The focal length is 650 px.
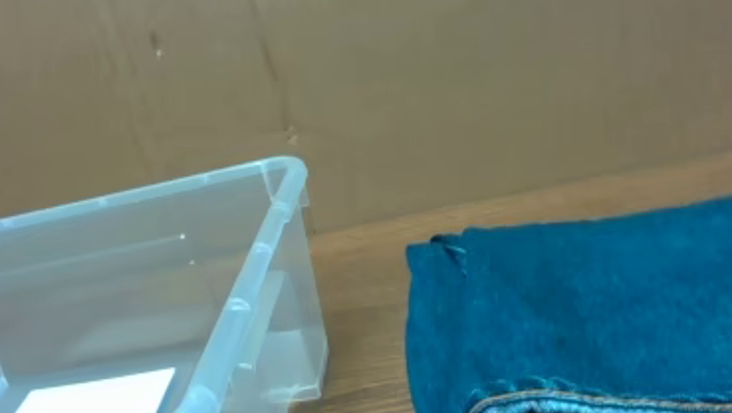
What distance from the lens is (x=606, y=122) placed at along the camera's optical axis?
608 mm

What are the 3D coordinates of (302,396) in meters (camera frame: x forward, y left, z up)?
(0.409, 0.042, -0.123)

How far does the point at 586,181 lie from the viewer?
0.615m

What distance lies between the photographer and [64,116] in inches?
24.20

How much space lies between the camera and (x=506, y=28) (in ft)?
1.903

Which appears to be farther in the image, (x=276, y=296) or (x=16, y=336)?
(x=16, y=336)

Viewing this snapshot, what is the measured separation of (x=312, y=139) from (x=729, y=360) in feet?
1.357

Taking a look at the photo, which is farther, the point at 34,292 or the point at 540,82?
the point at 540,82

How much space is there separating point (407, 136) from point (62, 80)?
0.333m

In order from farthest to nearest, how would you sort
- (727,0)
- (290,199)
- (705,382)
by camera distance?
(727,0) > (290,199) > (705,382)

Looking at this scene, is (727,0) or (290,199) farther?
(727,0)

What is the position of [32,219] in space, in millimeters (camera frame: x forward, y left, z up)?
(460, 247, -9)

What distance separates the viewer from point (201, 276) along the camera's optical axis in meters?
0.465

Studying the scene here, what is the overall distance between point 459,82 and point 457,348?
0.337 meters

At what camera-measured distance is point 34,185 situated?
64.2 centimetres

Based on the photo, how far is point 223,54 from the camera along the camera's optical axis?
59.3 centimetres

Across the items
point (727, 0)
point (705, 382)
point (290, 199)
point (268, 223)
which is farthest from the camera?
point (727, 0)

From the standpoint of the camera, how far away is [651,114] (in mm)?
604

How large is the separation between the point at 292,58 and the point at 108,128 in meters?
0.195

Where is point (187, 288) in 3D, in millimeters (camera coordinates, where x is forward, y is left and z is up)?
(469, 133, -61)

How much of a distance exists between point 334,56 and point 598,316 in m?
0.352

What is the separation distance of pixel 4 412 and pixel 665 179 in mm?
576

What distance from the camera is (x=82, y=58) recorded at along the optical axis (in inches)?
23.40
